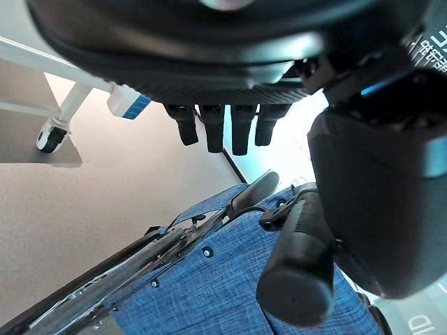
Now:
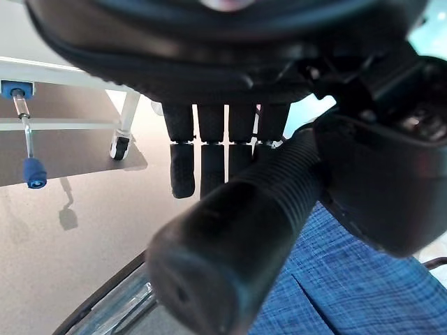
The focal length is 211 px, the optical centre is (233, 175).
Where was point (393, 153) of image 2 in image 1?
on the gripper
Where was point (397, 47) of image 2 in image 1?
on the gripper
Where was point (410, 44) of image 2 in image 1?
on the gripper
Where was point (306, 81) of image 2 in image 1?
on the gripper
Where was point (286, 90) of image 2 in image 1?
on the gripper
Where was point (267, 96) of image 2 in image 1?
on the gripper
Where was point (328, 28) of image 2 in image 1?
on the gripper
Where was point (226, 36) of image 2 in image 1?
on the gripper
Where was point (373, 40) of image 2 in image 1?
on the gripper
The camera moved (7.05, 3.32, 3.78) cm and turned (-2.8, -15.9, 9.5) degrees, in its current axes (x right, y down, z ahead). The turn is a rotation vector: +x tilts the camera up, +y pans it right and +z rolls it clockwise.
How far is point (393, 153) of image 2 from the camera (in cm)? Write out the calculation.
In image 1: it moves with the camera, so can't triangulate
Estimated depth ≈ 4.4 cm
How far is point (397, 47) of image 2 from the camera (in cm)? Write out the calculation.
In image 1: it moves with the camera, so can't triangulate
Estimated depth ≈ 4.4 cm
